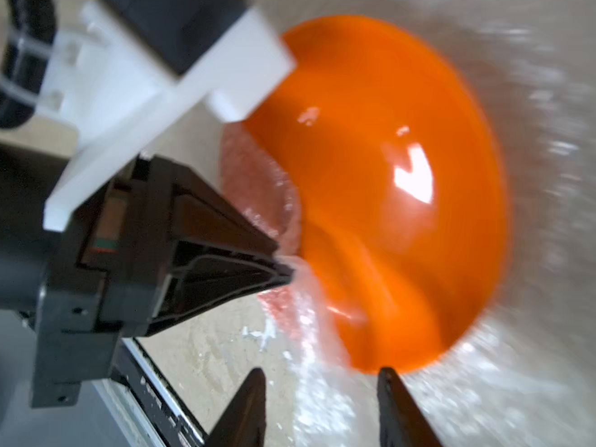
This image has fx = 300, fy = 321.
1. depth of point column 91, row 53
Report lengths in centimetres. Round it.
10
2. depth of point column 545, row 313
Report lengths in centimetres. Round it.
12
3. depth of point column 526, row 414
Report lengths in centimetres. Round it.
13
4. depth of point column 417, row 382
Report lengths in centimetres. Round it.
15
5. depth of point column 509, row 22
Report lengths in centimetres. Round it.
11
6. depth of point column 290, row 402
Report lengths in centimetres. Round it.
20
